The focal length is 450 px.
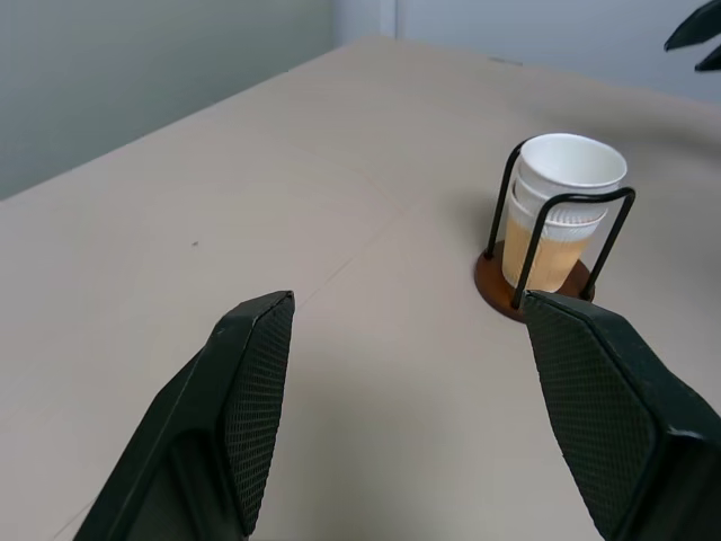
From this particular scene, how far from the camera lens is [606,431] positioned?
0.225 ft

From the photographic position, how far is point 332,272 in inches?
15.82

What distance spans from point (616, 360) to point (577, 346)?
0.010 m

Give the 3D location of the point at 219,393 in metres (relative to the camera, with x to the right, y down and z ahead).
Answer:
(-0.020, 0.017, 0.063)

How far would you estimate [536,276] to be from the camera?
13.44 inches

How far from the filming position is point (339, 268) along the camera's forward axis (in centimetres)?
40.4

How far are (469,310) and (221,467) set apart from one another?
320mm

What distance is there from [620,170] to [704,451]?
28.9 cm

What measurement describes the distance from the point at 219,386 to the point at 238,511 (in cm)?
2.0

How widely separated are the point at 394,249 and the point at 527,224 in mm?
139

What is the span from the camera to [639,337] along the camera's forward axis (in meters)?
0.071

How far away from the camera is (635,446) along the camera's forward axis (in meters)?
0.062

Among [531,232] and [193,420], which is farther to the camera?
[531,232]

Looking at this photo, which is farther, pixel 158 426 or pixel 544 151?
pixel 544 151

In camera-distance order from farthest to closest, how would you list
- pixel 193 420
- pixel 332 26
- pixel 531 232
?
pixel 332 26
pixel 531 232
pixel 193 420

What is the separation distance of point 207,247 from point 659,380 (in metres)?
0.404

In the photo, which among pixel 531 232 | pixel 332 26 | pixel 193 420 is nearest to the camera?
pixel 193 420

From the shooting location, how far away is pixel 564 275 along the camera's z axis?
1.146 ft

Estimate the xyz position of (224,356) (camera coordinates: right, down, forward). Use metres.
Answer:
(-0.021, 0.013, 0.069)

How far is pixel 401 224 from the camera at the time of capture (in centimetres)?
44.8

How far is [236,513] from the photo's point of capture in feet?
0.220

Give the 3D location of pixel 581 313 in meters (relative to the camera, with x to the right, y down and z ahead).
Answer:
(0.039, 0.007, 0.078)
